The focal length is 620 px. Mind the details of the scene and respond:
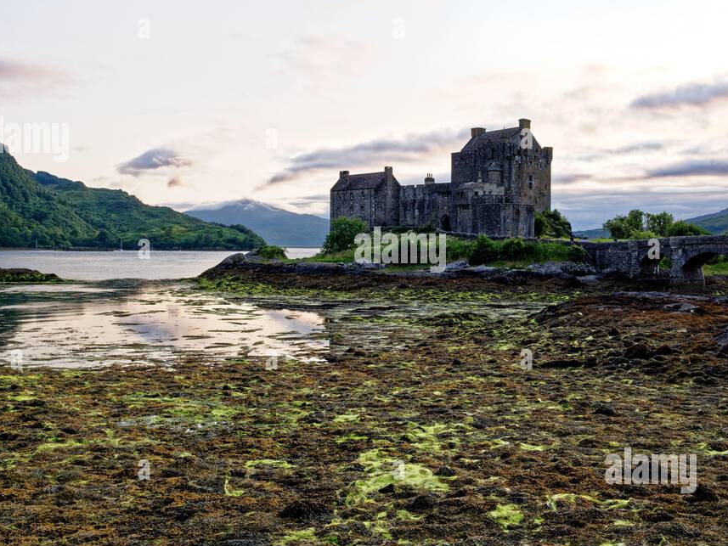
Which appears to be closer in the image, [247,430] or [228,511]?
[228,511]

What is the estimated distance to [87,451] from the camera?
1188 centimetres

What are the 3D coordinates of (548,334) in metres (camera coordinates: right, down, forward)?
(8.29, 2.76, 27.35)

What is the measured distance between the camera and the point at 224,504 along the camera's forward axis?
901 cm

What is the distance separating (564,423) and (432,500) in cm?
561

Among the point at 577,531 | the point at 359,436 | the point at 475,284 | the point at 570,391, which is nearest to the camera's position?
the point at 577,531

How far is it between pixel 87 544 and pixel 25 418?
26.2 feet

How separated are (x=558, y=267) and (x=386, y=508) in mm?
57974

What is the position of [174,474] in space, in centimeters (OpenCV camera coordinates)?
(-313, 336, 1044)

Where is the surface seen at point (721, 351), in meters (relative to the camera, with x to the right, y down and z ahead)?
(11.77, 2.58, 19.71)

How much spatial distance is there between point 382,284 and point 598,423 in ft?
168

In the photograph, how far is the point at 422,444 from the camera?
39.2ft

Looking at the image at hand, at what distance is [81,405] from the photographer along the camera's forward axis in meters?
15.7

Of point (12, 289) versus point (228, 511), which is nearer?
point (228, 511)

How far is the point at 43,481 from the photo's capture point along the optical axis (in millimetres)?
10154

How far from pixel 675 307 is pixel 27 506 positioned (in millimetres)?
30060

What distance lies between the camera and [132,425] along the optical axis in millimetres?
13838

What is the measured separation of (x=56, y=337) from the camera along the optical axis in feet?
99.3

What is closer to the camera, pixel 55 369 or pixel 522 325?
pixel 55 369

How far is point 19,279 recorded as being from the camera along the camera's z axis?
81.9 metres

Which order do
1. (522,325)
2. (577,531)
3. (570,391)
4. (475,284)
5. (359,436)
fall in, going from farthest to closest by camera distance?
(475,284) → (522,325) → (570,391) → (359,436) → (577,531)

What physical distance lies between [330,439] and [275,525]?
4.30m

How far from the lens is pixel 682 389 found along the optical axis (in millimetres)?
16370
